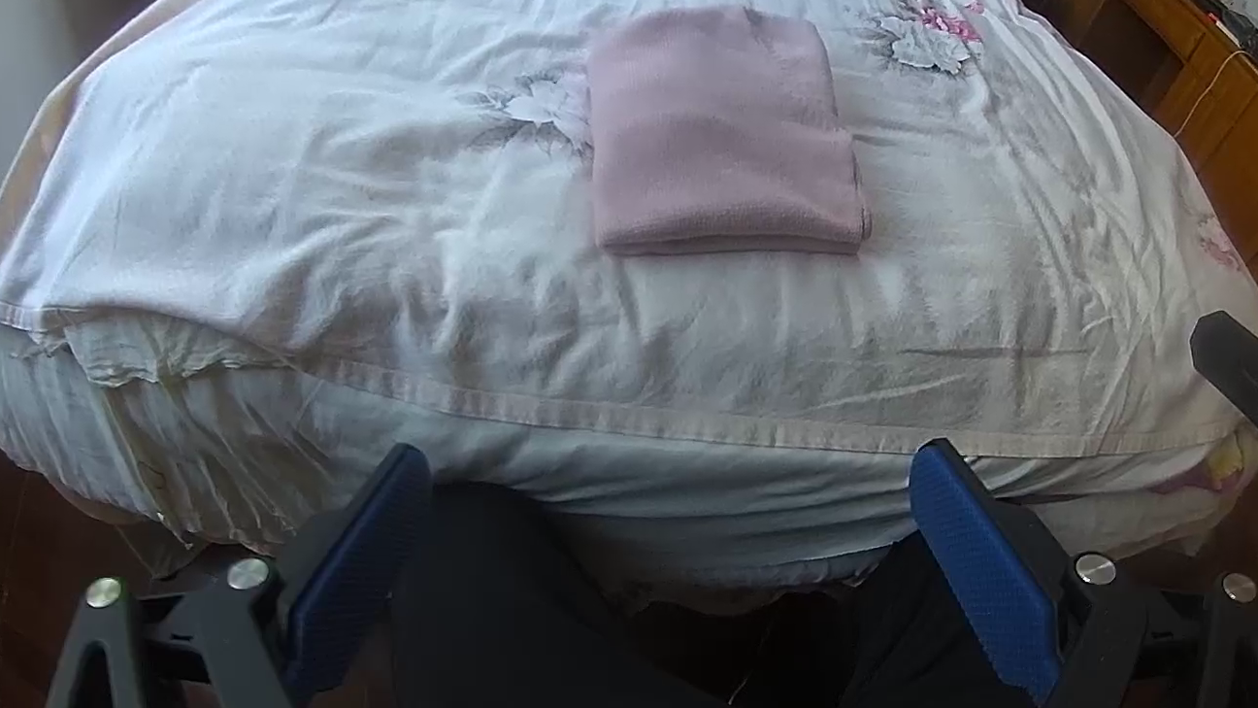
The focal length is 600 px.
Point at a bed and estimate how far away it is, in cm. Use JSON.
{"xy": [281, 156], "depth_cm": 39.1}
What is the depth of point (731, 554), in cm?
47.7
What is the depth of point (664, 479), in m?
0.411
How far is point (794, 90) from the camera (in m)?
0.497
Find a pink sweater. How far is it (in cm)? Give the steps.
Pixel: (722, 133)
Opposite edges: (589, 131), (846, 129)
Span in pixels = √((846 - 589)² + (131 - 129)²) = 257 px
True span ≈ 21.5 cm
Distance = focal length × true span / span in pixels = 600 × 21.5 / 257 = 50.2 cm
